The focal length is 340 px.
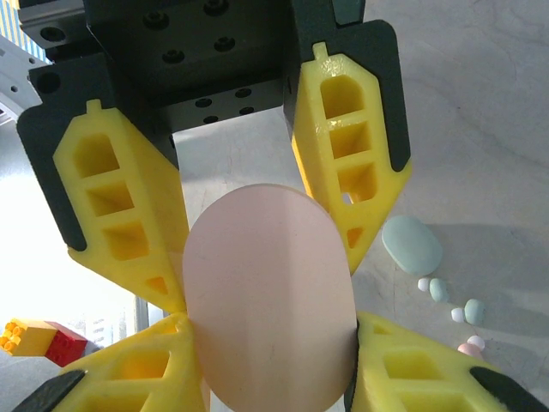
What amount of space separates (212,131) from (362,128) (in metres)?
0.409

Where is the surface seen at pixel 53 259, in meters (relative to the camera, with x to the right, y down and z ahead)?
(-0.309, 0.075, 0.476)

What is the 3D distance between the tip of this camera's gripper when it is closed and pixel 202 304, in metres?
0.025

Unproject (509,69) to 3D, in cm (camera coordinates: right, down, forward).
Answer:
(26.5, -15.2, 37.0)

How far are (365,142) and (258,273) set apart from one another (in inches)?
1.78

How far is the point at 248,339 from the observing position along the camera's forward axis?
7.9 cm

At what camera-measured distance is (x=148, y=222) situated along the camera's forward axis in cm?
8.9

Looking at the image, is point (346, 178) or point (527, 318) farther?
point (527, 318)

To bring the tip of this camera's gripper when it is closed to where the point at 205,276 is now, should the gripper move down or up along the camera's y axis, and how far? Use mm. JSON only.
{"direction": "up", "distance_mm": 19}

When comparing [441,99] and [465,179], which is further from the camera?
[441,99]

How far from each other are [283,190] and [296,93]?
36 mm

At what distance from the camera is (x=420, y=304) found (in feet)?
1.006

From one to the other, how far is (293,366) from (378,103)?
6.9cm

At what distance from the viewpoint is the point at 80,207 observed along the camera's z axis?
8.6cm

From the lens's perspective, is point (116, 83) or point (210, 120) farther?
point (210, 120)

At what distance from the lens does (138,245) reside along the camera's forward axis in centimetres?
9.4

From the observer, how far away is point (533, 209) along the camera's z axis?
12.11 inches

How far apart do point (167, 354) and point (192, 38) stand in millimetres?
82

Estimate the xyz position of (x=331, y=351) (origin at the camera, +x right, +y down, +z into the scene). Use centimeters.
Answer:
(1.4, 3.3, 7.7)

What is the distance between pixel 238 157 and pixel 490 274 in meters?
0.306

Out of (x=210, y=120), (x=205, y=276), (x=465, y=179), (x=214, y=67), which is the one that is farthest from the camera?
(x=465, y=179)

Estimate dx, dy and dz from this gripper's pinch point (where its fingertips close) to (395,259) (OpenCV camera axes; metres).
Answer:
(0.114, 0.013, 0.217)

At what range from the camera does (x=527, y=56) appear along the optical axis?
36.9cm

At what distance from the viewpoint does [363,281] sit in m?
0.331

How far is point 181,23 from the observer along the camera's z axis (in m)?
0.088

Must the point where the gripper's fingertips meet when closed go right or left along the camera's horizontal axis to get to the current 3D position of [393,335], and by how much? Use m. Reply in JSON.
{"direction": "right", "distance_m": 0.026}

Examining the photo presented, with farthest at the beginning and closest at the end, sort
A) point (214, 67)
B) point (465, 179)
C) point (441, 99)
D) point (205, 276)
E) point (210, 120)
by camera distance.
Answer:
point (441, 99) → point (465, 179) → point (210, 120) → point (214, 67) → point (205, 276)
